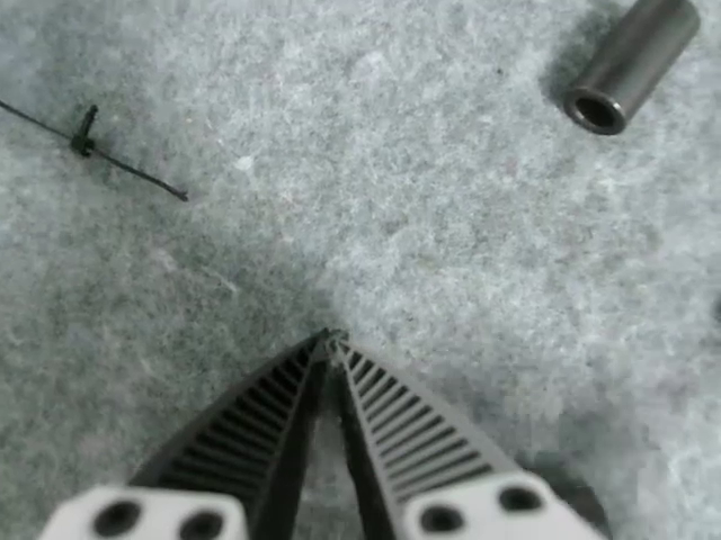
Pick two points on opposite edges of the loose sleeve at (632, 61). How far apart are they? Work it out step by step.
Physical span ~ 1.6 cm
Opposite edges: (605, 41), (659, 81)
Span in the image = sqrt((659 - 605)**2 + (81 - 41)**2) = 67 px
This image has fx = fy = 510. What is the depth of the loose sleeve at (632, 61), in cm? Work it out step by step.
Distance = focal length * physical span / span in the image = 510 * 1.6 / 67 = 12.2 cm
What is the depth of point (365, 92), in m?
0.136
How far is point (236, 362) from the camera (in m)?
0.133
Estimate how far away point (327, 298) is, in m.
0.133
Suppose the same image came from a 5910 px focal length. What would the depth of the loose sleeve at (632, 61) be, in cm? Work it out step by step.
Distance = focal length * physical span / span in the image = 5910 * 1.6 / 67 = 141.1 cm
